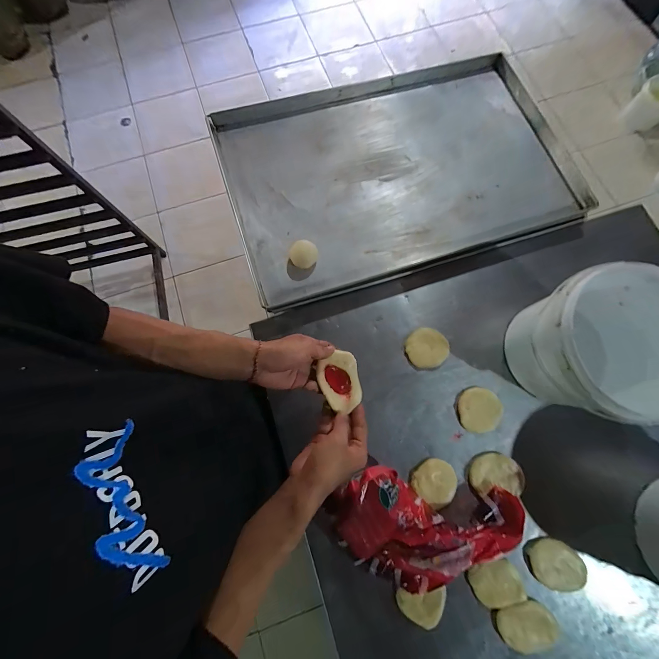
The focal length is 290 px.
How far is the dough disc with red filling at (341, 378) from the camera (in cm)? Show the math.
Edge pixels: (335, 349), (348, 414)
True size ≈ 10.1 cm
Size in pixels = √((348 − 335)² + (414 − 349)²) = 66 px
Depth = focal length × true size ÷ size in pixels = 290 × 10.1 ÷ 66 = 44.4 cm
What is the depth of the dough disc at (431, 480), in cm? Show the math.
Edge pixels: (415, 467), (452, 500)
True size ≈ 8.6 cm
Size in pixels = √((452 − 415)² + (500 − 467)²) = 50 px
Depth = focal length × true size ÷ size in pixels = 290 × 8.6 ÷ 50 = 49.9 cm
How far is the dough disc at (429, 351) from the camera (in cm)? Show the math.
Edge pixels: (404, 348), (449, 348)
True size ≈ 8.6 cm
Size in pixels = 449 − 404 = 45 px
Depth = focal length × true size ÷ size in pixels = 290 × 8.6 ÷ 45 = 55.4 cm
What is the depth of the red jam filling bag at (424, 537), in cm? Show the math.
Edge pixels: (323, 505), (521, 542)
True size ≈ 31.7 cm
Size in pixels = √((521 − 323)² + (542 − 505)²) = 201 px
Depth = focal length × true size ÷ size in pixels = 290 × 31.7 ÷ 201 = 45.7 cm
